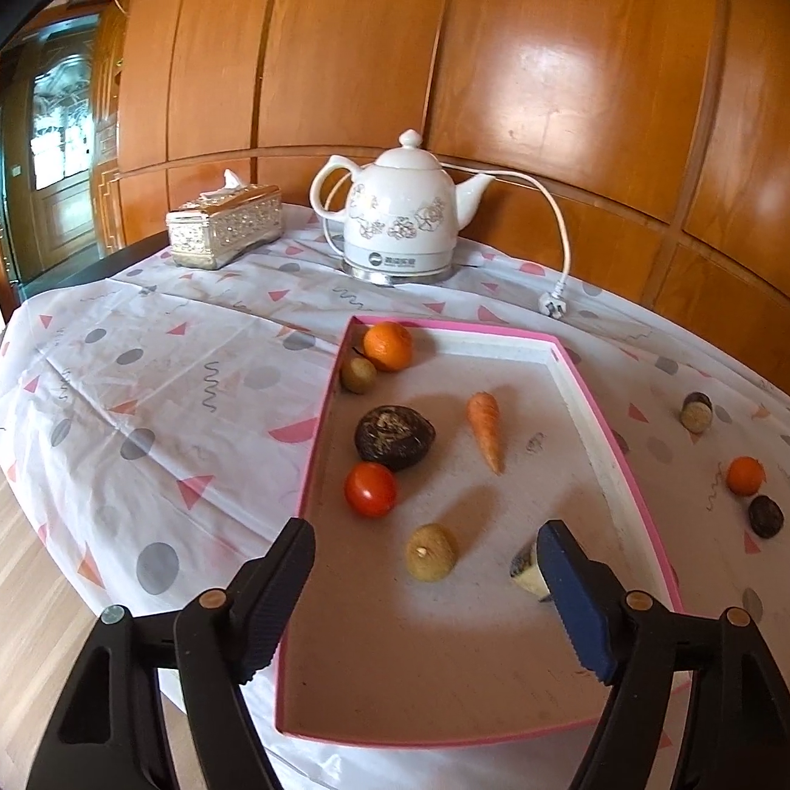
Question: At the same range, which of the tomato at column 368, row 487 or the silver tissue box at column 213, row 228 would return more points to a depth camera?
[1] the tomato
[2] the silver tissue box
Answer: [2] the silver tissue box

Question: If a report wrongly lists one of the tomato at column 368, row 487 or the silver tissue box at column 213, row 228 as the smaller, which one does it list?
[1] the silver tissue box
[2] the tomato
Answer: [1] the silver tissue box

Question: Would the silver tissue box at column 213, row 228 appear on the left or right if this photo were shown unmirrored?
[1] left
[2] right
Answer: [1] left

